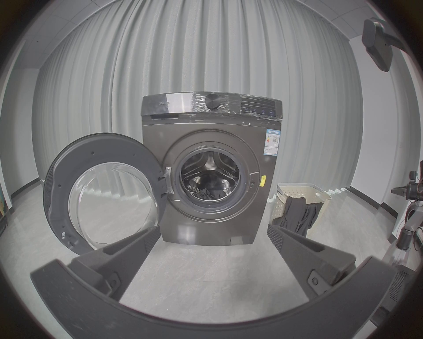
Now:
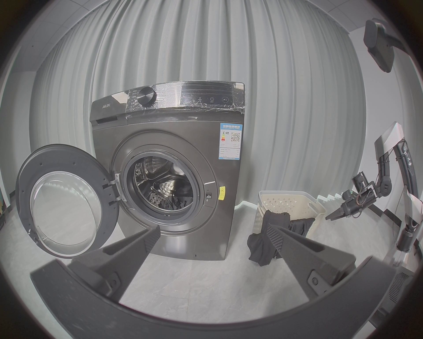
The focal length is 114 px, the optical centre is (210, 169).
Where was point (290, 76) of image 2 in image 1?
[299, 86]
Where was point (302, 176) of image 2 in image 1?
[307, 173]
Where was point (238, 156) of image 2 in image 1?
[276, 153]
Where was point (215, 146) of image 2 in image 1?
[262, 145]
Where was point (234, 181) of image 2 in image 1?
[272, 172]
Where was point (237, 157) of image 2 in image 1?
[275, 154]
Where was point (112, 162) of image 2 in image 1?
[165, 156]
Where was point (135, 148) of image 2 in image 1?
[194, 144]
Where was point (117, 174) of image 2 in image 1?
[168, 168]
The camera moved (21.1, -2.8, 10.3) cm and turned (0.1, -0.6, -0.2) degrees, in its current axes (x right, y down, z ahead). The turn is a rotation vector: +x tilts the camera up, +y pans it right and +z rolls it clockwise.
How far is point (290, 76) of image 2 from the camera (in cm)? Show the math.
Same point in image 1: (299, 86)
Lens distortion: too large to triangulate
Estimated depth ≈ 67.9 cm
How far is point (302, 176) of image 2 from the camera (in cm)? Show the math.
Same point in image 1: (307, 173)
Lens distortion: too large to triangulate
Estimated depth ≈ 103.0 cm
